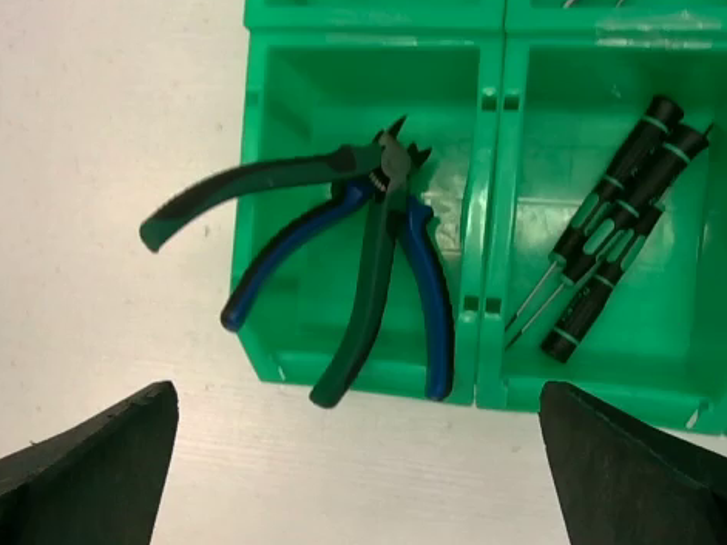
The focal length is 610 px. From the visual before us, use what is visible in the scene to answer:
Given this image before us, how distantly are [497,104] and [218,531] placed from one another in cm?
29.8

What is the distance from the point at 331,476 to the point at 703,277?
0.234 m

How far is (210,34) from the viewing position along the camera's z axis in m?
0.380

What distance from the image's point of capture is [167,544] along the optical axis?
379mm

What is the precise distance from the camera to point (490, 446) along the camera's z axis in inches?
13.39

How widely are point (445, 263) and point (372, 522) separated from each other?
0.521 ft

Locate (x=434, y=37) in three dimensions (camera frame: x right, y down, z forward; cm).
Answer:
(3.1, -10.4, 27.3)

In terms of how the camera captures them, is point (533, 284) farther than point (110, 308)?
No

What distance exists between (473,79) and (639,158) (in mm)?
95

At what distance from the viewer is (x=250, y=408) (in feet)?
1.212

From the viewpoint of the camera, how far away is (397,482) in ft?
1.149

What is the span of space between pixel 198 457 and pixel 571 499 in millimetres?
299

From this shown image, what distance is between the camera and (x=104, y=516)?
0.105 metres

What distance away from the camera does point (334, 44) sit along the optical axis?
0.282 m

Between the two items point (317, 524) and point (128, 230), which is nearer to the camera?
point (317, 524)

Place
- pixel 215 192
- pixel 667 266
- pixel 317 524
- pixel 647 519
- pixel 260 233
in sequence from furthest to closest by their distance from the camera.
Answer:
pixel 317 524 → pixel 667 266 → pixel 260 233 → pixel 215 192 → pixel 647 519

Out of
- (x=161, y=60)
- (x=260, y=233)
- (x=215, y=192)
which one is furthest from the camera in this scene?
(x=161, y=60)

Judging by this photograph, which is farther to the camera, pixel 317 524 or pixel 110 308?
pixel 110 308

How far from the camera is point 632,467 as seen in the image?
0.097 meters

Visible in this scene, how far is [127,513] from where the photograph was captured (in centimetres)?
11.6

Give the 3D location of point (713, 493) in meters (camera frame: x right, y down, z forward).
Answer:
(0.046, 0.029, 0.077)

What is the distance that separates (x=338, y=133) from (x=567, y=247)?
0.144 m

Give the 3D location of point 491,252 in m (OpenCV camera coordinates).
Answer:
(0.056, -0.009, 0.266)
